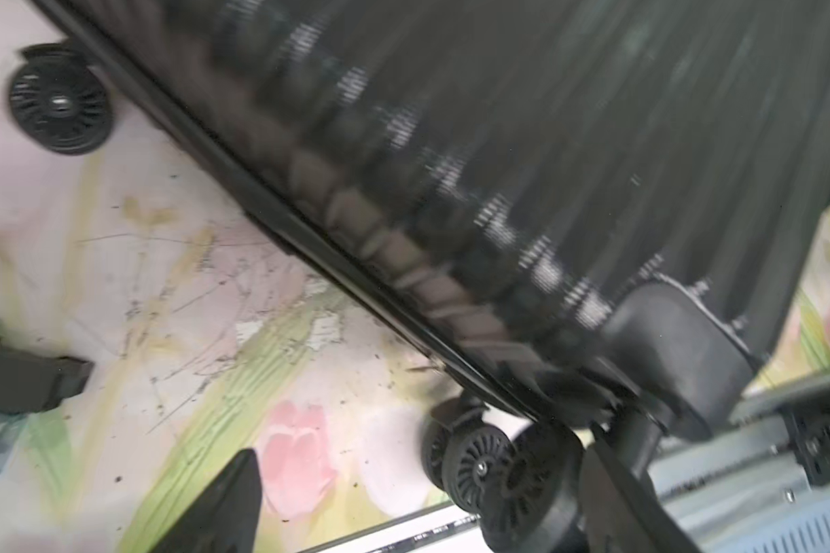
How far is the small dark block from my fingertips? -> around 28.8 centimetres
